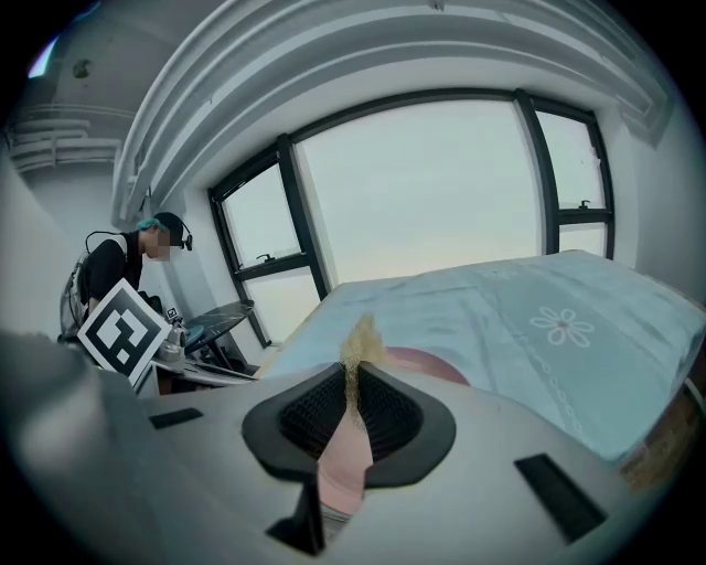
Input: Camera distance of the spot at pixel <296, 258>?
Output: 1.210 m
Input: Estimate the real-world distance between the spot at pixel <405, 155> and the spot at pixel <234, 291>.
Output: 1.800 m
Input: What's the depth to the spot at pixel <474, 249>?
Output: 0.916 m
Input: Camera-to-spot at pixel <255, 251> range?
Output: 1.361 m
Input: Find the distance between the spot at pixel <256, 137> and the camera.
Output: 0.801 m
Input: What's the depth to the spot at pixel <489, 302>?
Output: 0.371 m
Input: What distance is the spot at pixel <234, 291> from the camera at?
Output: 1.416 m
